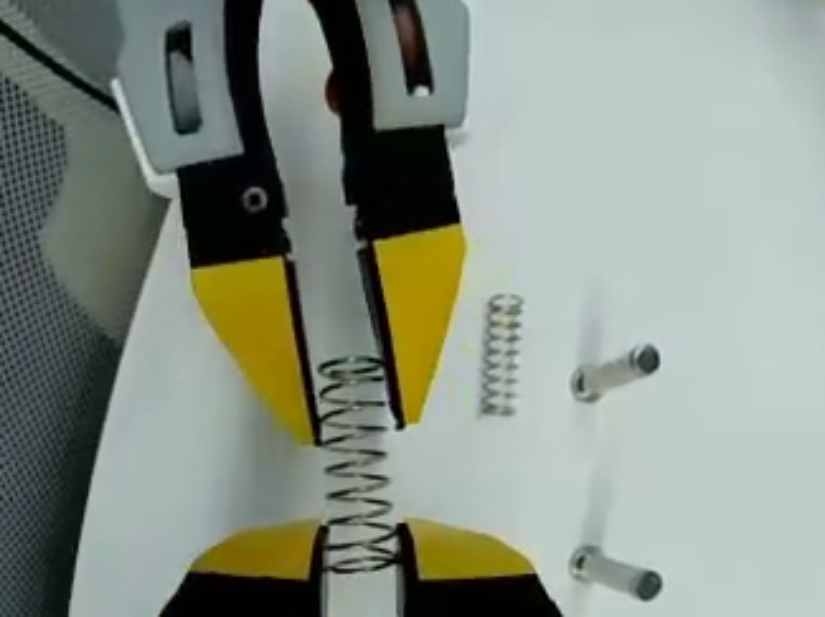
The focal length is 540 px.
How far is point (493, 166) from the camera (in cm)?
26.4
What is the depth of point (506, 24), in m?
0.300
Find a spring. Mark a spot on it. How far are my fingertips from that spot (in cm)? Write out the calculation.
Where the fingertips would meet: at (359, 540), depth: about 12.5 cm
Spring: at (506, 311), depth: about 23.7 cm
Forward = object depth - fingertip depth = 23.7 - 12.5 = 11.2 cm
Right of the fingertips: about 7.0 cm
Down from the fingertips: about -5.4 cm
Total distance = sqrt(forward^2 + right^2 + down^2) = sqrt(11.2^2 + 7.0^2 + (-5.4)^2) = 14.3 cm
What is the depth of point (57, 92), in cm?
22.0
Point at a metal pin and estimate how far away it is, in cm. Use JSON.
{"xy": [595, 377], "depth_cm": 20.7}
